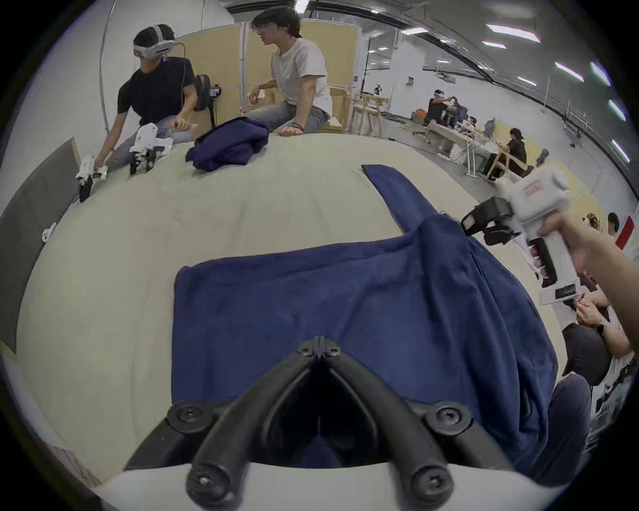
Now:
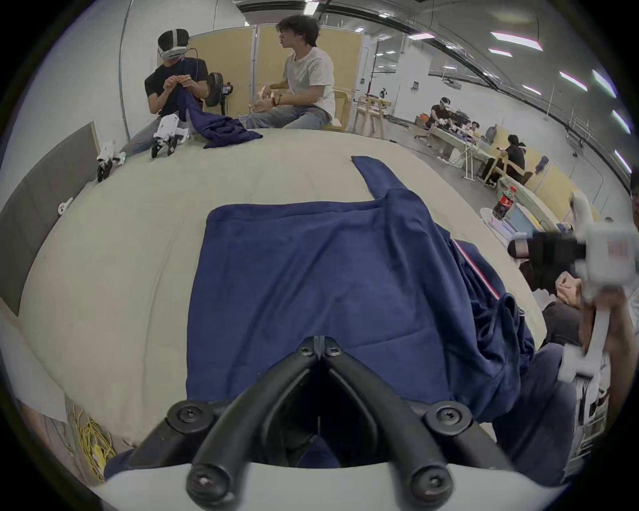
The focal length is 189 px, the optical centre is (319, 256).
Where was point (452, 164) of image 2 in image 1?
[453, 161]
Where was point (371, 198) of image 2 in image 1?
[398, 230]
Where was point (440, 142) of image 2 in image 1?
[439, 138]
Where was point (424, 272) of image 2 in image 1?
[470, 342]
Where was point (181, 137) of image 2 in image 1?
[161, 148]
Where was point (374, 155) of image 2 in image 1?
[388, 162]
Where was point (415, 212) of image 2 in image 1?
[458, 252]
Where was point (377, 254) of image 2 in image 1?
[416, 325]
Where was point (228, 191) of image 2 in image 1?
[207, 226]
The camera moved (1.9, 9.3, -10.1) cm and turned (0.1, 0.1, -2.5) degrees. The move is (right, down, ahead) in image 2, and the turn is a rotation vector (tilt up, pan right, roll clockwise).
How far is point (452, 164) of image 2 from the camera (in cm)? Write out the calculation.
Match in image 1: (453, 161)
Lens distortion: too large to triangulate
Depth ≈ 267.5 cm
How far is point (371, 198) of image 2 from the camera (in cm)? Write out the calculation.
Match in image 1: (398, 230)
Lens distortion: small
Corrected for the turn = (398, 230) rotated by (-0.1, -0.1, 2.5) degrees = (399, 234)
Parallax in y = 234 - 198 = 36 px
Pixels from centre = 234 - 256 = -22 px
Depth = (focal length · move down - pixels from centre · move ahead) / parallax = (189 · 9.3 - (-22) · (-10.1)) / 36 = (1757.7 - 222.2) / 36 = 1535.5 / 36 = 42.7 cm
